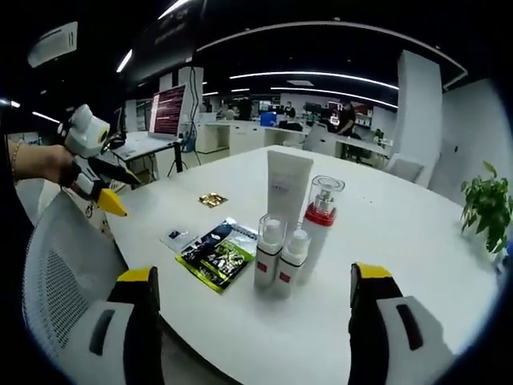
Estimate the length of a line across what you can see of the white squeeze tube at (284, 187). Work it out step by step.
Physical size: about 5.0 cm
Endpoints: (268, 184), (305, 192)
Apparent size = sqrt((305 - 268)^2 + (192 - 184)^2) = 38 px
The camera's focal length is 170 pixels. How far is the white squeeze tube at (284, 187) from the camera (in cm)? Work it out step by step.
Depth = focal length * physical size / apparent size = 170 * 5.0 / 38 = 22.4 cm
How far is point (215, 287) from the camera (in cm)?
22.8
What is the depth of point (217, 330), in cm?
16.5
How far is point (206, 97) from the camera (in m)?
5.004
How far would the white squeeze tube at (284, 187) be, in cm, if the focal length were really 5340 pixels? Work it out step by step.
Depth = focal length * physical size / apparent size = 5340 * 5.0 / 38 = 702.6 cm
